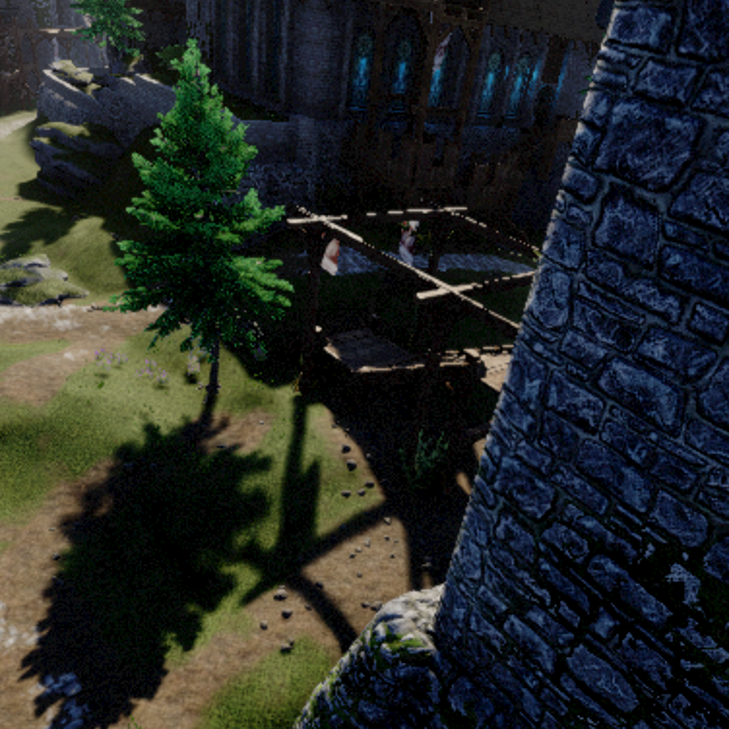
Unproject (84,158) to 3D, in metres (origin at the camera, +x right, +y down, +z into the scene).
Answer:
(-18.74, -13.52, 44.57)

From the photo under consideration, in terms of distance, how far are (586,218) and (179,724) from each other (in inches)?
497

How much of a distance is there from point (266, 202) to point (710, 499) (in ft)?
106

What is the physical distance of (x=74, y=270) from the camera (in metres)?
33.9

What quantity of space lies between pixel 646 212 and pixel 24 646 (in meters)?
15.6

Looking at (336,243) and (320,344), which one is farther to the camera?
(320,344)

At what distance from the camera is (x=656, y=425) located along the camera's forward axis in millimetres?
5468

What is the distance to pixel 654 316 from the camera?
5.33 metres

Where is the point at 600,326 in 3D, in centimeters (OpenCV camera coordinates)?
(219, -32, 575)

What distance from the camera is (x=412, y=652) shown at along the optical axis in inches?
341

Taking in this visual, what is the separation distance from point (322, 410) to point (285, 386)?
2011 millimetres

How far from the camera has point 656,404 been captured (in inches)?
214

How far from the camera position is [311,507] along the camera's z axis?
18.7 meters

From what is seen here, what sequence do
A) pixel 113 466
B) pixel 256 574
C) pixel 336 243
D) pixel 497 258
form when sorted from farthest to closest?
pixel 497 258, pixel 336 243, pixel 113 466, pixel 256 574

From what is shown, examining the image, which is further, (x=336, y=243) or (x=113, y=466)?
(x=336, y=243)

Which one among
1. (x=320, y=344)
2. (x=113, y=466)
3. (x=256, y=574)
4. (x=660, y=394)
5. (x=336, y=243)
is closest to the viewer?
(x=660, y=394)

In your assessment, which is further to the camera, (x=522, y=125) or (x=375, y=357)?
(x=522, y=125)

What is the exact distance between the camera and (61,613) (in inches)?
590

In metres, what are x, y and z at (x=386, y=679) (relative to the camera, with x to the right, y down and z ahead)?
(0.33, 4.73, 8.77)

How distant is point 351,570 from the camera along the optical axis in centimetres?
1653

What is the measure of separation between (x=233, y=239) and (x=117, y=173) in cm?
2446

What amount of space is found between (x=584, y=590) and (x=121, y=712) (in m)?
11.0

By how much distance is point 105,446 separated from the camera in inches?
798
